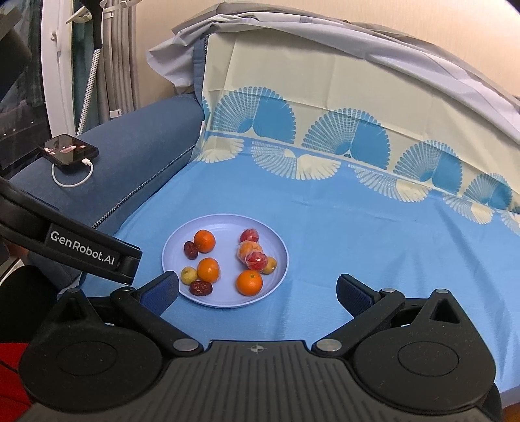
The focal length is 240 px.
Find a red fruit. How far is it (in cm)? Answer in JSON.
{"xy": [257, 261], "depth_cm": 33.8}
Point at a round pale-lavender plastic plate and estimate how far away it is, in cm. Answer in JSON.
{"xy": [226, 227], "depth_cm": 44.2}
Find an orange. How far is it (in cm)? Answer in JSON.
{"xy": [250, 283], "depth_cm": 32.7}
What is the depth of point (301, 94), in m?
0.64
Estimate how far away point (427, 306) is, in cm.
6.8
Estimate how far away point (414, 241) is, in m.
0.45
